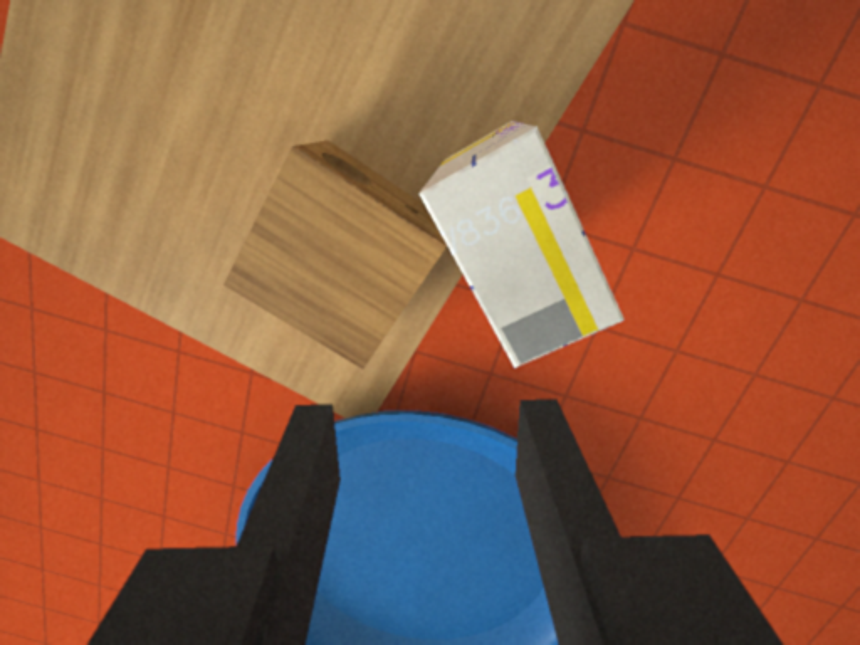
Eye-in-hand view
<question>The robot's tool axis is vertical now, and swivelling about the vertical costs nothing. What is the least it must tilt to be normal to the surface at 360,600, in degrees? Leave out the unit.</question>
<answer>0</answer>
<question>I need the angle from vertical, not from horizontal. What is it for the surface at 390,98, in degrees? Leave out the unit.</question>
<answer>90</answer>
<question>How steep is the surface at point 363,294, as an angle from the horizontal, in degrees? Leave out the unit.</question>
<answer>0</answer>
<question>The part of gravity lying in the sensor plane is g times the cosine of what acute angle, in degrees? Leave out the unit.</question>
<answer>67</answer>
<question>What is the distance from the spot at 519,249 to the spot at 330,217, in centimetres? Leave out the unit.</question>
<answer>9</answer>
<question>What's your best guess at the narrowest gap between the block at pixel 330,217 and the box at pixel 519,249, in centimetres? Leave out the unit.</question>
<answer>1</answer>
